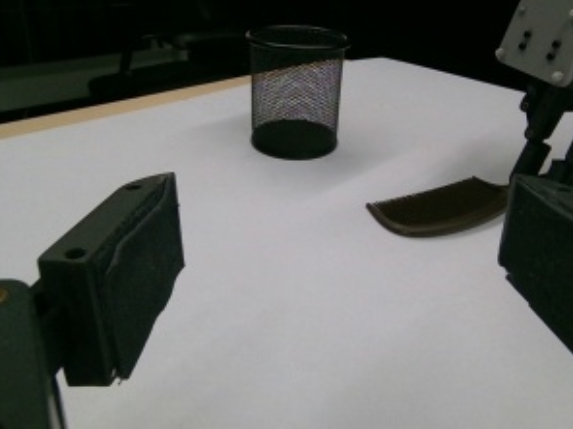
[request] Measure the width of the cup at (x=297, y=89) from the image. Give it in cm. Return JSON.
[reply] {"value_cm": 7.5}
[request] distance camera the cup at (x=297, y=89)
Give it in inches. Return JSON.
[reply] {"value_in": 13.5}
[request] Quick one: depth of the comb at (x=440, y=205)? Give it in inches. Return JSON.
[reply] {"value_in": 12.4}
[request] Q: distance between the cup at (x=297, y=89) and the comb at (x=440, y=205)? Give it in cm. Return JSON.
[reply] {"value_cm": 14.6}
